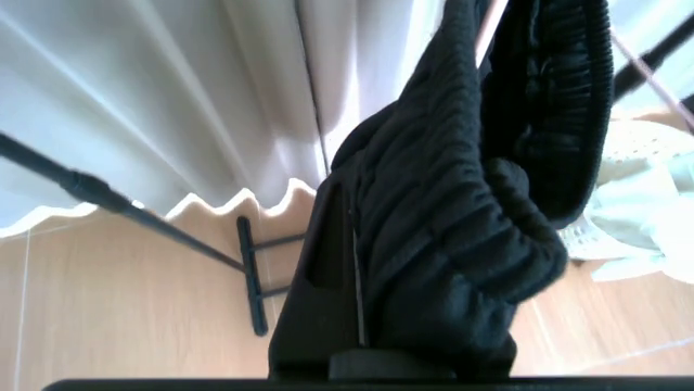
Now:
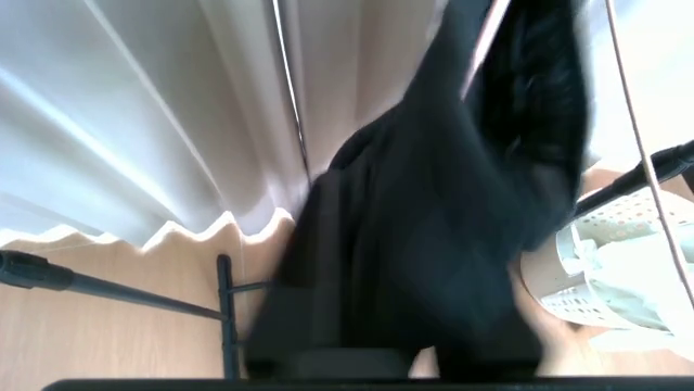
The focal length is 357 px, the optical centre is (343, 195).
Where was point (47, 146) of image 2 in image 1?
[79, 111]
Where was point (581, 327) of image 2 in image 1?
[583, 263]
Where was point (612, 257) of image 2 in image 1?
[611, 195]
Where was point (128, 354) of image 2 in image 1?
[163, 310]
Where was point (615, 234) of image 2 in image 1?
[613, 173]
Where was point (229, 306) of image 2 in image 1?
[251, 263]
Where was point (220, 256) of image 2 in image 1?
[240, 218]
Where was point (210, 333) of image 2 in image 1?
[236, 288]
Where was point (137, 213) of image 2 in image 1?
[160, 182]
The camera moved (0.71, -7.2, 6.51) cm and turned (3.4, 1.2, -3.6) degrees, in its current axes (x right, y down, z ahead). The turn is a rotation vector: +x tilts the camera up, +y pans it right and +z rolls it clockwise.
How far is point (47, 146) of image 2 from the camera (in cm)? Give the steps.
In image 1: (79, 111)
Lens distortion: small
With the camera's turn undone = (79, 111) rotated by (-3.4, -1.2, 3.6) degrees = (76, 115)
Parallax in y = 115 − 146 = -31 px
Pixels from centre = 115 − 195 = -80 px
Depth = (focal length × move down − pixels from centre × move ahead) / parallax = (357 × (-7.2) − (-80) × 6.51) / (-31) = (-2570.4 − (-520.8)) / (-31) = -2049.6 / (-31) = 66.1 cm
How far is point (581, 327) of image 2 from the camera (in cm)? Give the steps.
In image 1: (583, 263)
Lens distortion: small
With the camera's turn undone = (583, 263) rotated by (-3.4, -1.2, 3.6) degrees = (570, 299)
Parallax in y = 299 − 327 = -28 px
Pixels from centre = 299 − 195 = 104 px
Depth = (focal length × move down − pixels from centre × move ahead) / parallax = (357 × (-7.2) − 104 × 6.51) / (-28) = (-2570.4 − 677.04) / (-28) = -3247.44 / (-28) = 116.0 cm
